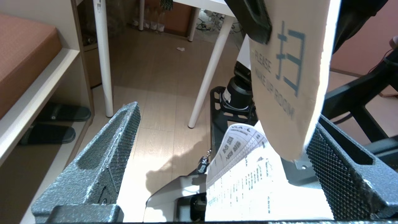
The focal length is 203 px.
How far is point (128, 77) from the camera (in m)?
1.352
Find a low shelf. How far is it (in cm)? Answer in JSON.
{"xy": [37, 93], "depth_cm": 59.6}
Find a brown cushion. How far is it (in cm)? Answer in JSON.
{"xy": [24, 52], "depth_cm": 57.8}
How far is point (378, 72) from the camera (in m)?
0.218
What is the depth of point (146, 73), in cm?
142.6
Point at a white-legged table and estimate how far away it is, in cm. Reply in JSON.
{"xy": [214, 59], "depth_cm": 88.3}
